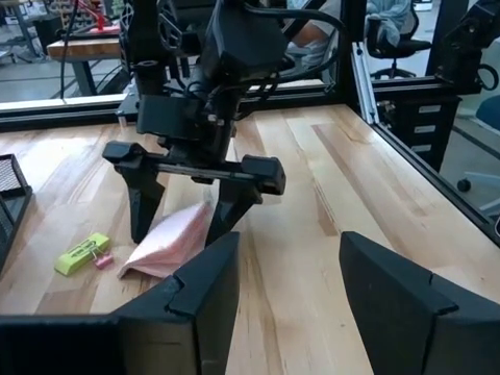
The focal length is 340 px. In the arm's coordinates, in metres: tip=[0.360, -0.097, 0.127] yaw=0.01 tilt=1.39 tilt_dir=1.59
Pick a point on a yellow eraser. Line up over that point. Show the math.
Yellow eraser: at (76, 258)
Going straight down, the gripper lands: below the image
Error right in the image ≈ -0.190 m
Error up in the image ≈ 0.149 m
Image right, in the arm's axes = (cos(yaw), sin(yaw)) = (cos(0.01), sin(0.01)) = (1.000, 0.010)
Image up, in the arm's axes = (-sin(yaw), cos(yaw)) = (-0.010, 1.000)
Move = error right × image right + error up × image up = -0.190 × (1.000, 0.010) + 0.149 × (-0.010, 1.000) = (-0.191, 0.147) m
New position = tip + move = (0.360, -0.097) + (-0.191, 0.147) = (0.169, 0.050) m
Length of the move = √((-0.191)² + 0.147²) = 0.241 m
Lined up before the move (within 0.02 m)? 0.241 ≥ 0.02, so no
